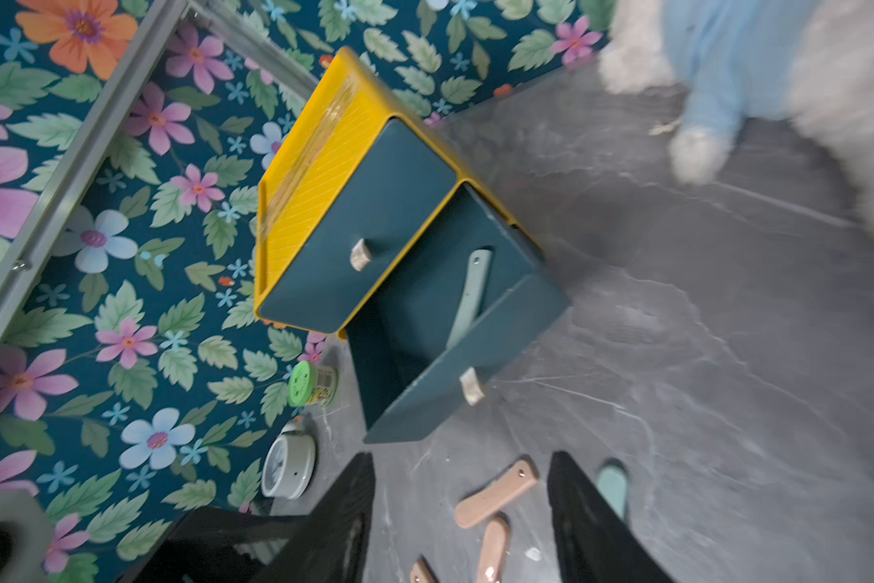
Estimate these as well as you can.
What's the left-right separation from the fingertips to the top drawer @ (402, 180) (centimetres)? It comes to 3.6 centimetres to the left.
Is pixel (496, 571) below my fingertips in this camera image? Yes.
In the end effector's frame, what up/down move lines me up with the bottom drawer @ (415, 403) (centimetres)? It's 9.9 centimetres down.
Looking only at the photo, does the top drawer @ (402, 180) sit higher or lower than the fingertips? The top drawer @ (402, 180) is higher in the photo.
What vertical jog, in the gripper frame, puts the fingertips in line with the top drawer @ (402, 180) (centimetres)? Go 4.6 centimetres up.
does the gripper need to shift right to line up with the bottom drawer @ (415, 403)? no
